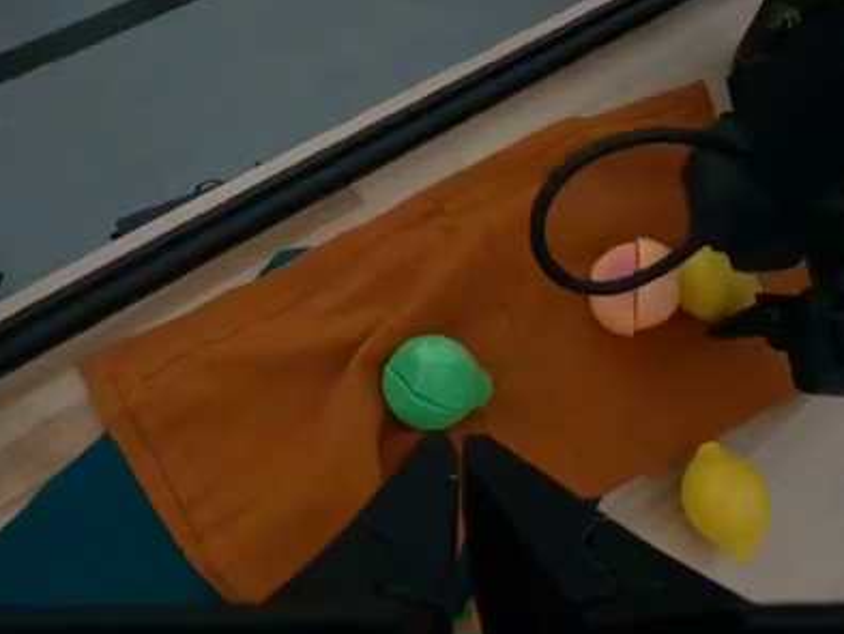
Q1. If something struck the lemon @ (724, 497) on its right as seen in the photo, would the lemon move toward the edge or the middle of the frame?
A1. the middle

Q2. If the arm must grab whichever item is horizontally nearer the right edge of the image, which does it take, the green fruit @ (439, 385) or the lemon?
A2. the lemon

Q3. The orange cloth @ (256, 433) would end up on which side, right or left, if the picture were turned through 360°?
A3. left

